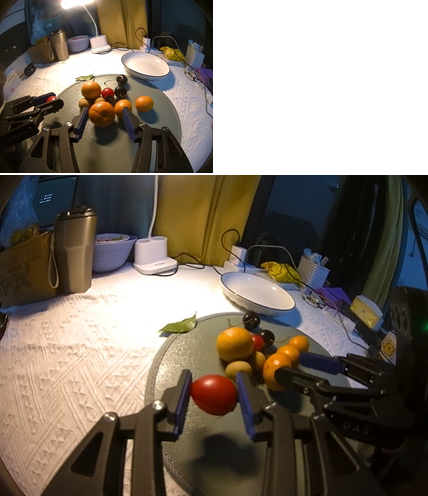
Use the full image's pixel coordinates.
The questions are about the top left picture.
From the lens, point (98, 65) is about 29.9 centimetres away.
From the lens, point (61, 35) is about 27.2 centimetres away.
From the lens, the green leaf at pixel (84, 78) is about 24.5 centimetres away.
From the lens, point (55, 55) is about 33.8 centimetres away.
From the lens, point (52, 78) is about 26.6 centimetres away.
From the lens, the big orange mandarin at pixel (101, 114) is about 11.8 centimetres away.
